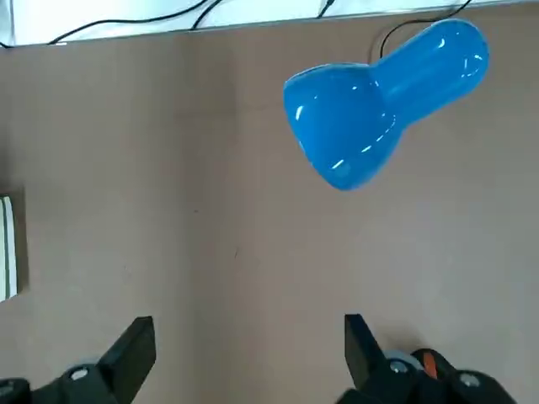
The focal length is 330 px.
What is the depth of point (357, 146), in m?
0.241
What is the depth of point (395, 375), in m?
0.092
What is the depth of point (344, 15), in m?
0.548
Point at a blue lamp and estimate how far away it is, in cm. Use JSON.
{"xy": [379, 101], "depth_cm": 23.1}
